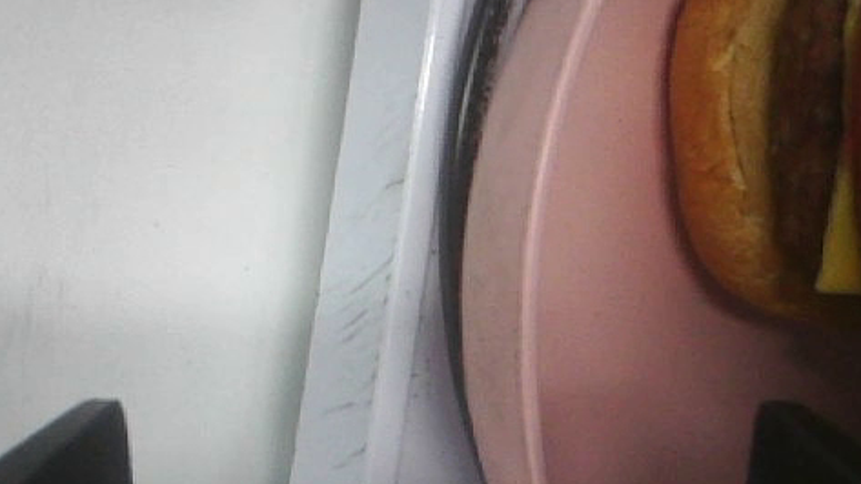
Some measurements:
Query: In the camera view, which way is the pink plate at (590, 428) from the burger at (809, 99): left or right?
Result: left
Query: Tell me if the burger at (809, 99) is up or down from the pink plate at (590, 428) in this photo.
Result: up
